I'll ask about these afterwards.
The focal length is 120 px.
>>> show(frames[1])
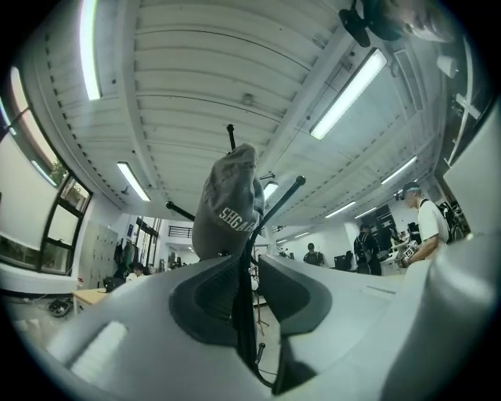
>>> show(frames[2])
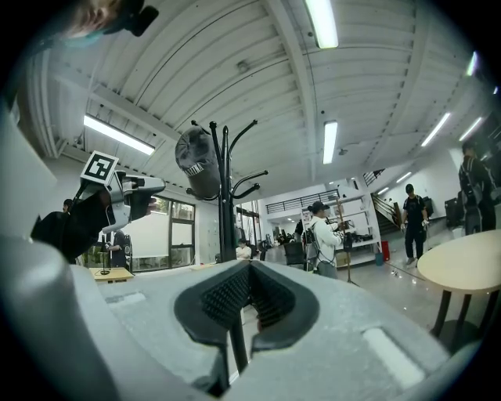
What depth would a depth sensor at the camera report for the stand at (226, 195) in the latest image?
0.40 m
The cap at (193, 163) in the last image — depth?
0.32 m
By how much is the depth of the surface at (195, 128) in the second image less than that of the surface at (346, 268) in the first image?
3.50 m
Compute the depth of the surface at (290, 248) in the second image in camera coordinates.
2.79 m
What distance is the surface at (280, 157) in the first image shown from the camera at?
1.86 m
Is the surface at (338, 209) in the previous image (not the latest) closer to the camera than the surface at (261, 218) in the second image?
Yes
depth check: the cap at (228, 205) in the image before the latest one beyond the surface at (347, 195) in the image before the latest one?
No
